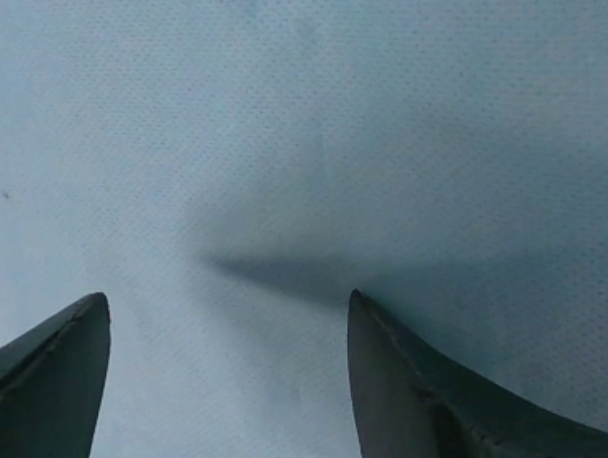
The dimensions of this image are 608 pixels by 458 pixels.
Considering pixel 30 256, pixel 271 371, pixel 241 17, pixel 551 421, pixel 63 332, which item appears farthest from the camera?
pixel 30 256

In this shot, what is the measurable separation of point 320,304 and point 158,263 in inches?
1.82

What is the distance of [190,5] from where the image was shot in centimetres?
13.8

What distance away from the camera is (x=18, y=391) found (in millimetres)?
89

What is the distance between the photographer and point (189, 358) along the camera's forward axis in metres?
0.179

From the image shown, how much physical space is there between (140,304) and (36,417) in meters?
0.083

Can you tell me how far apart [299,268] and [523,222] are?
0.051 meters

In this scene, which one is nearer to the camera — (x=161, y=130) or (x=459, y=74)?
(x=459, y=74)

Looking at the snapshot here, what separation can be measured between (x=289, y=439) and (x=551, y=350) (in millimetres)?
74

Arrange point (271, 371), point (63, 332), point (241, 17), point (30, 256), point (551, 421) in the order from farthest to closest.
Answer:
point (30, 256) → point (271, 371) → point (241, 17) → point (63, 332) → point (551, 421)

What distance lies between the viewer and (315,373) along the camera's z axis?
163 millimetres

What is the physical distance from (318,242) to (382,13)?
0.051m

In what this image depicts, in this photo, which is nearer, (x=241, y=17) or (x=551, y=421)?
(x=551, y=421)

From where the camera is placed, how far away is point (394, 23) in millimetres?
123

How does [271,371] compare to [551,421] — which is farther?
[271,371]

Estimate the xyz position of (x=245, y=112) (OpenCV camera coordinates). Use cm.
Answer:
(-1.3, -2.6, 14.3)

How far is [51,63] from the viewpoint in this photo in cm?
15.9

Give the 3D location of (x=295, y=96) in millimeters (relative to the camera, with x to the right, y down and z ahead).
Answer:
(-2, -28, 137)

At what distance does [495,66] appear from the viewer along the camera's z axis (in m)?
0.119

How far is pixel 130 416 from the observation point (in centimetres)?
19.9

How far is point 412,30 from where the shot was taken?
0.123m

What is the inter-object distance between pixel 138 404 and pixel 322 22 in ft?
0.420

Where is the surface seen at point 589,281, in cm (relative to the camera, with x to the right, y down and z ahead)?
(5.4, 1.0, 12.8)
